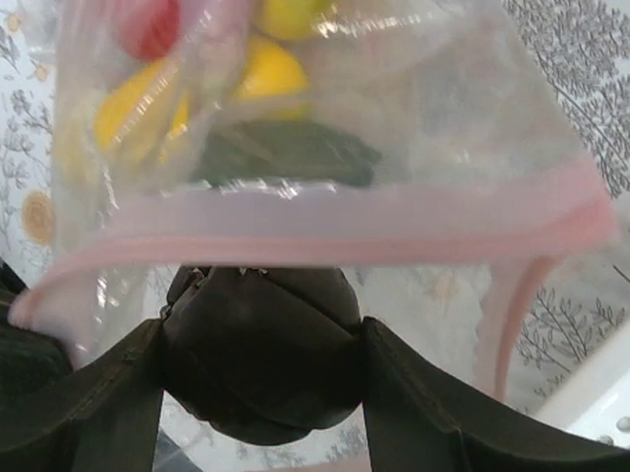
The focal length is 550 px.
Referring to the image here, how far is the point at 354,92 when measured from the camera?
0.274 metres

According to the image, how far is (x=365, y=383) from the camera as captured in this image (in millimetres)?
138

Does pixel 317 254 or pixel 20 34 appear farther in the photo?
pixel 20 34

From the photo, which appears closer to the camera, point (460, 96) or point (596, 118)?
point (596, 118)

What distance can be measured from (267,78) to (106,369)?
189 millimetres

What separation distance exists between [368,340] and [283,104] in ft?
0.536

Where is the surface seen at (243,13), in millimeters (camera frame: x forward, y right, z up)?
(254, -33, 102)

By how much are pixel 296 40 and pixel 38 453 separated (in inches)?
9.26

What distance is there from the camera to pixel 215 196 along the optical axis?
91 mm

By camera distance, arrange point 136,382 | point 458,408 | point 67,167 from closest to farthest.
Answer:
1. point 458,408
2. point 136,382
3. point 67,167

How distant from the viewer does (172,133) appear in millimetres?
273

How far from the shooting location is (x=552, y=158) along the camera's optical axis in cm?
24.1

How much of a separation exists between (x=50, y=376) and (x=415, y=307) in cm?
19.7

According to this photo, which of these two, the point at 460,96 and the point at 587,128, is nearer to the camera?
the point at 587,128

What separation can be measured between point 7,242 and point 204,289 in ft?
1.195

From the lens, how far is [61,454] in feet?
0.223

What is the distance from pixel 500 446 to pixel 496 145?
203 millimetres

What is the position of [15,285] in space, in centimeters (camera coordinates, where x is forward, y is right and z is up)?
(41.2, -23.8, -3.9)

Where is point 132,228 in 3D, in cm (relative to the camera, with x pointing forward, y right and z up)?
(8.8, -3.0, 0.1)

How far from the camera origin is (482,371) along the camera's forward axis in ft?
0.853

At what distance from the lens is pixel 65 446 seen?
7.0 cm

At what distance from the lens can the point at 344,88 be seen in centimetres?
27.4

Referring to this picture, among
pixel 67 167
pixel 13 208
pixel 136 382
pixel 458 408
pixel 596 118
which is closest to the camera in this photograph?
pixel 458 408
